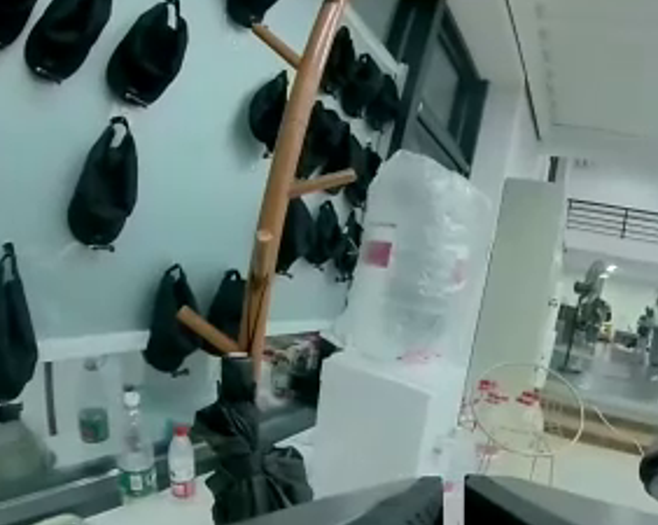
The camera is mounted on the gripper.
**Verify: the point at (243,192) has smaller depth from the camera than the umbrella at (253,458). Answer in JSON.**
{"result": false}

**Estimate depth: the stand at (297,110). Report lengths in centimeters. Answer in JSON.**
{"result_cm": 46.9}

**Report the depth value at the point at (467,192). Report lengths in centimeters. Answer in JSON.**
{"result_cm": 76.3}

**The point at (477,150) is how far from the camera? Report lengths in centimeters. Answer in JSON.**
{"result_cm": 235.1}

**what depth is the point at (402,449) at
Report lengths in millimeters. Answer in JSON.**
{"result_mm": 679}

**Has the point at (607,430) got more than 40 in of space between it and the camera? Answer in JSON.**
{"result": true}

